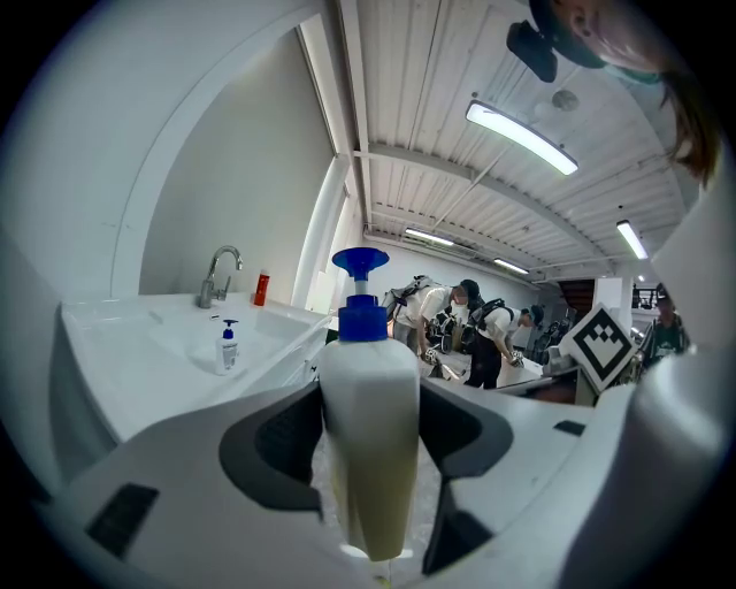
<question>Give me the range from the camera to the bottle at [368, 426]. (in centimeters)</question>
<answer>8.3</answer>
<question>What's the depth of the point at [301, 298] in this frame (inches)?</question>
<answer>73.6</answer>
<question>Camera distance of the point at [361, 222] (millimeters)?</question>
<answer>4029</answer>
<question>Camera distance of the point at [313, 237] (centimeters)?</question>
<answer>183.1</answer>
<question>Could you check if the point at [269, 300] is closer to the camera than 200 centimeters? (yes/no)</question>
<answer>Yes.</answer>
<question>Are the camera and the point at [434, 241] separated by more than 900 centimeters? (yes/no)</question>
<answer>No.</answer>
